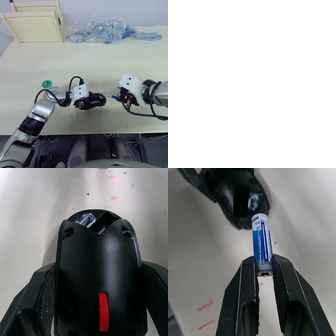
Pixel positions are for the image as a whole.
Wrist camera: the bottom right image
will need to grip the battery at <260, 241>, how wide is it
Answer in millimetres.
About 13 mm.
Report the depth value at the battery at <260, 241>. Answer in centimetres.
Looks like 9.9 cm.
